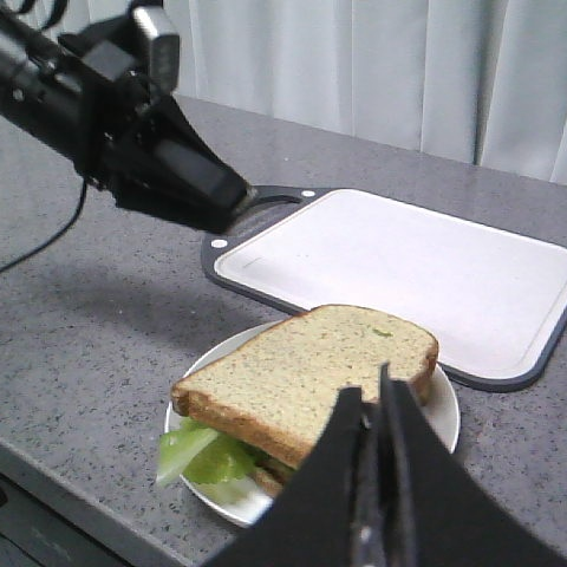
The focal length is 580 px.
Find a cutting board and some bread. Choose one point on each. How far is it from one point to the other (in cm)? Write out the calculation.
Cutting board: pixel (495, 292), depth ≈ 52.1 cm
Bread: pixel (267, 395), depth ≈ 31.6 cm
Offset in the image plane ≈ 17.6 cm
Depth offset = 52.1 − 31.6 = 20.5 cm
Total distance = √(offset in the image plane² + depth offset²) = √(17.6² + 20.5²) = 27.0 cm
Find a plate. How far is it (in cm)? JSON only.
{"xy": [243, 501], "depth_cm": 32.7}
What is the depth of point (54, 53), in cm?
37.4
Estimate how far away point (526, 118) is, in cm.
75.5
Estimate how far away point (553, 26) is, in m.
0.693
